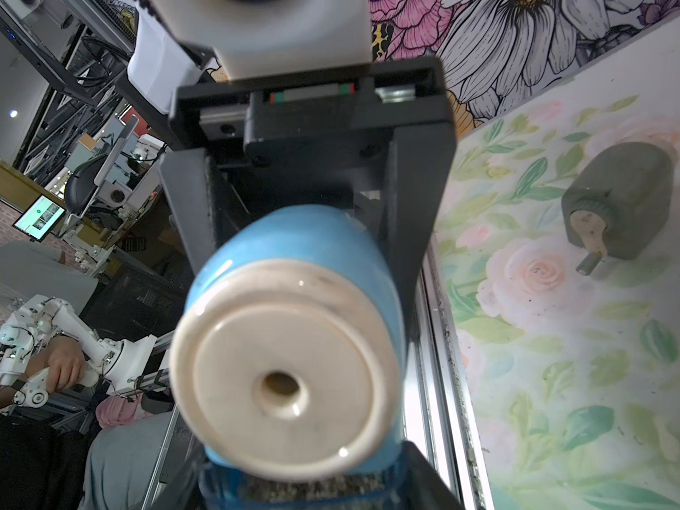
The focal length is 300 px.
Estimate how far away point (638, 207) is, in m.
0.250
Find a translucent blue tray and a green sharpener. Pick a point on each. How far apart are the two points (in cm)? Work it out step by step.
Translucent blue tray: pixel (300, 508), depth ≈ 7.0 cm
Green sharpener: pixel (624, 202), depth ≈ 25.0 cm
Gap in the image plane ≈ 28.9 cm
Depth gap = 25.0 − 7.0 = 18.0 cm
Total distance = √(gap in the image plane² + depth gap²) = √(28.9² + 18.0²) = 34.0 cm
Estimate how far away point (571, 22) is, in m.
0.437
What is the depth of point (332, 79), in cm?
10.6
